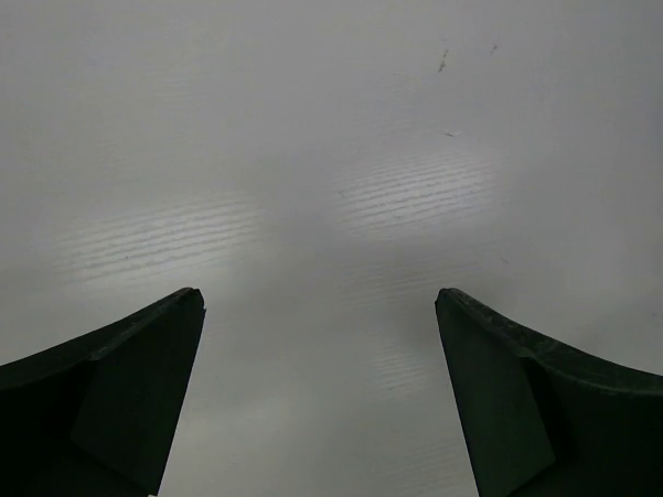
- Range to the bare white worktop at pixel (x=333, y=198)? (in mm) Roughly is fine.
- 309 mm from the camera.
- Looking at this photo, would you say the spot at pixel (x=461, y=258) is nearer to the camera than the spot at pixel (x=554, y=465)?
- no
- Estimate the true distance between the bare white worktop at pixel (x=333, y=198) and the spot at pixel (x=218, y=93). (in mm) Roughly is fine.
- They're about 107 mm apart.
